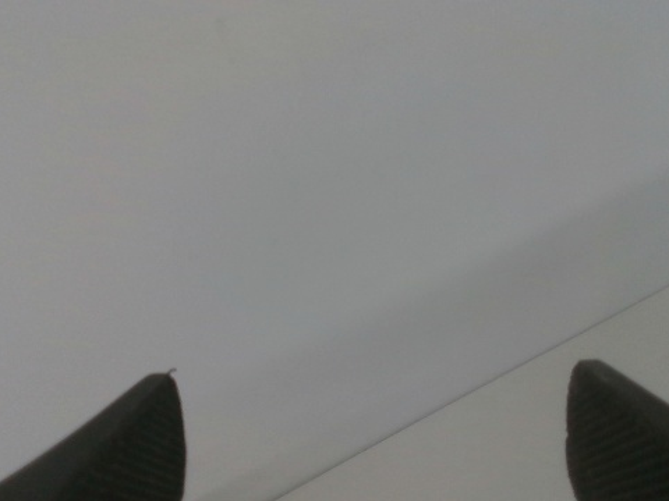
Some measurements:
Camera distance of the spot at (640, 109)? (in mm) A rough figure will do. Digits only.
654
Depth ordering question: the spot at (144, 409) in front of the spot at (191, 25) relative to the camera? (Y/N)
Y.
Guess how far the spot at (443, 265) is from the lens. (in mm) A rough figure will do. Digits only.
649
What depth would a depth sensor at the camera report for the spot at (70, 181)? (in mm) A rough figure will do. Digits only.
468
